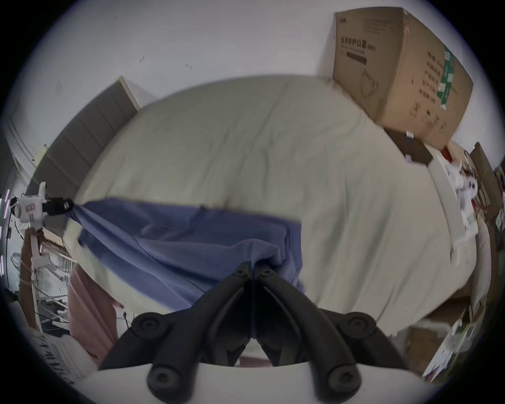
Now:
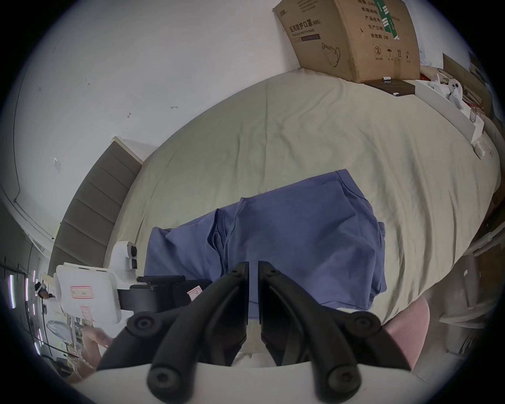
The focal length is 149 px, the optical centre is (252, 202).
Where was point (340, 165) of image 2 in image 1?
[301, 215]
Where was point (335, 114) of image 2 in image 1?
[332, 153]
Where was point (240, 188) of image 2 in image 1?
[203, 192]
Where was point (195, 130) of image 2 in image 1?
[197, 99]
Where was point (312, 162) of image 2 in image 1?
[278, 200]
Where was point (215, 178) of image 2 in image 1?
[187, 170]
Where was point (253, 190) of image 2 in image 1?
[213, 202]
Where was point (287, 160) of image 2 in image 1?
[257, 185]
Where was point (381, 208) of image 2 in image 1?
[314, 276]
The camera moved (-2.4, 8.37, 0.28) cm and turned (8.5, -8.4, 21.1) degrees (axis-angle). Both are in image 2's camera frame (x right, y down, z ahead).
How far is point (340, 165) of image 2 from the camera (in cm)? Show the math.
Same point in image 1: (301, 215)
Lens distortion: too large to triangulate
Depth by eye ≈ 22.9 cm
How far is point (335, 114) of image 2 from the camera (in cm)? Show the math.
Same point in image 1: (332, 153)
Lens distortion: too large to triangulate
Depth by eye ≈ 30.4 cm
